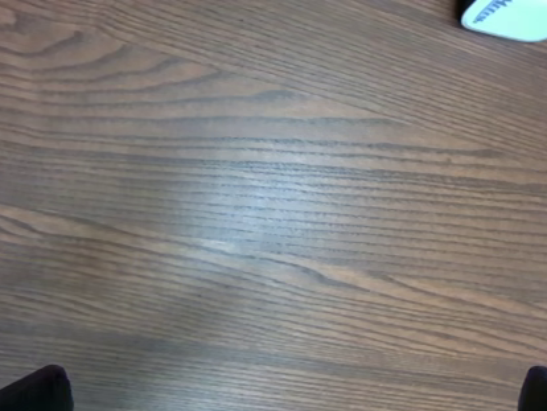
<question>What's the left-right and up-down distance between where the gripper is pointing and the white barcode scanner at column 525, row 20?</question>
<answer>Roughly 184 mm to the right and 79 mm up.</answer>
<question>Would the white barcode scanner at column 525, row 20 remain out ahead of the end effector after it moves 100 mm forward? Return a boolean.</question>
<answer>True</answer>
